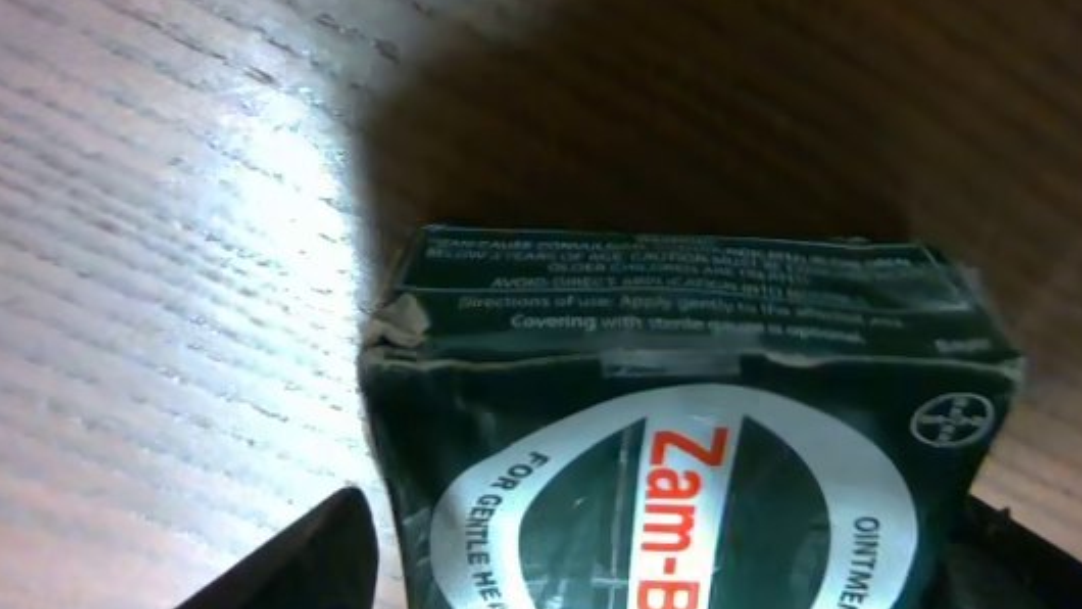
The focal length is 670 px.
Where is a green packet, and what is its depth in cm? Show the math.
Location: (686, 413)
Edge pixels: (374, 442), (989, 442)
Span in the image = 989 - 374 = 615 px
Real span ~ 6.0 cm
Distance = focal length * real span / span in the image = 670 * 6.0 / 615 = 6.5 cm
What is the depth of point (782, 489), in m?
0.07
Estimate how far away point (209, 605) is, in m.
0.06
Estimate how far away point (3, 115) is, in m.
0.07
